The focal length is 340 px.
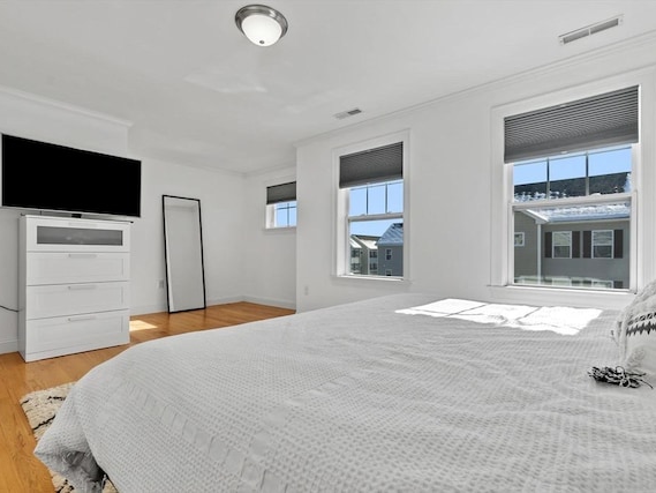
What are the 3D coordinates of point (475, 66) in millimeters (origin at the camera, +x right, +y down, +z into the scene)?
(1209, -1472, 2808)

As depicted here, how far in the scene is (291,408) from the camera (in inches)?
27.2

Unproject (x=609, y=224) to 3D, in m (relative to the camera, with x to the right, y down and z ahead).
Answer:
(2.21, -0.17, 2.68)

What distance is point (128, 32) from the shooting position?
2348 millimetres

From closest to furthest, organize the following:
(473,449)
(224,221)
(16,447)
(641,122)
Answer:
1. (473,449)
2. (16,447)
3. (641,122)
4. (224,221)

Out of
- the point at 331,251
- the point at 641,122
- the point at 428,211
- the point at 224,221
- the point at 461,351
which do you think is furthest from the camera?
the point at 224,221

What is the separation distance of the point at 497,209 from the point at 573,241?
64 cm

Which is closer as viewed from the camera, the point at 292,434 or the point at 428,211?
the point at 292,434

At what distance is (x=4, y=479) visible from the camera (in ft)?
4.85

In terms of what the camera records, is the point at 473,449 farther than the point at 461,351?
No

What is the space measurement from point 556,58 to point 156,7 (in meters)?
2.89

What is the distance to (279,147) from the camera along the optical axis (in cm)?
489

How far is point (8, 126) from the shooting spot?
3239mm

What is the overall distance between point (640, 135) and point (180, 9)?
3232 mm

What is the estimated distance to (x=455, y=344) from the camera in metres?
1.15

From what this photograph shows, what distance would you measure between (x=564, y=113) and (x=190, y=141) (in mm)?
4169

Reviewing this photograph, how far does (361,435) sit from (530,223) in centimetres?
303

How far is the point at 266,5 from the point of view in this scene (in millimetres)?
2069

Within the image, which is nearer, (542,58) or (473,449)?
(473,449)

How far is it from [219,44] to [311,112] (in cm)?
137

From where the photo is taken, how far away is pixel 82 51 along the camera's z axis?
2.56 m

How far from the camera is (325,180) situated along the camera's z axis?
445 cm

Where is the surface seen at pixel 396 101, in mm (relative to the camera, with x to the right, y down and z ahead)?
(683, -1455, 3442)
